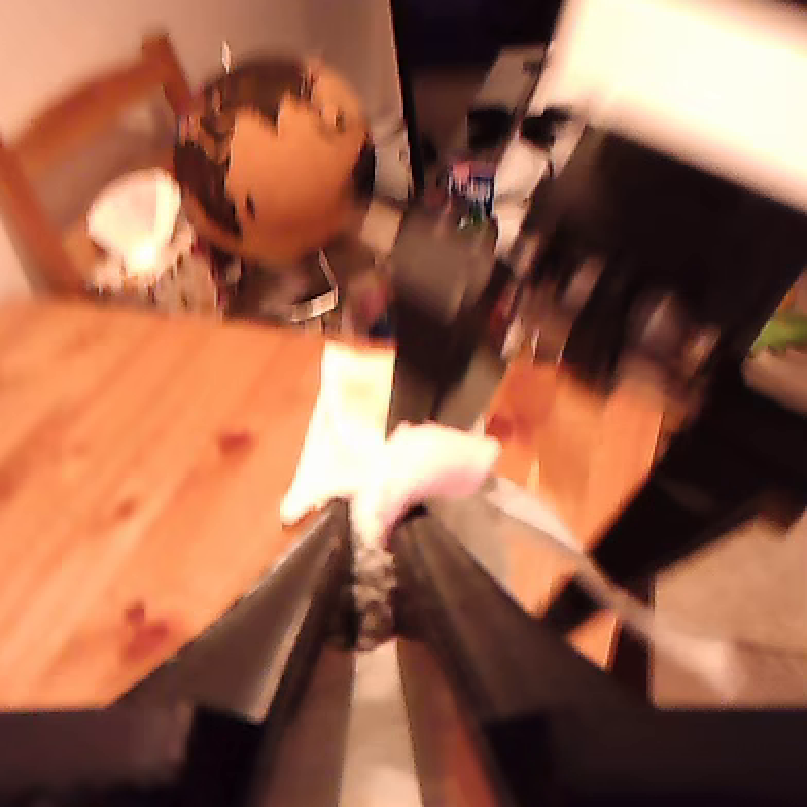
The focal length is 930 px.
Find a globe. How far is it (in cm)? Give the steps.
Location: (272, 149)
Edge pixels: (274, 58), (274, 262)
Size in pixels = 262 − 58 = 204 px
True size ≈ 23.6 cm
Distance = focal length × true size ÷ size in pixels = 930 × 23.6 ÷ 204 = 107.6 cm
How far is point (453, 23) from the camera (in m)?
1.434
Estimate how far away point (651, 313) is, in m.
0.217
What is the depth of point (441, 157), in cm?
147.4
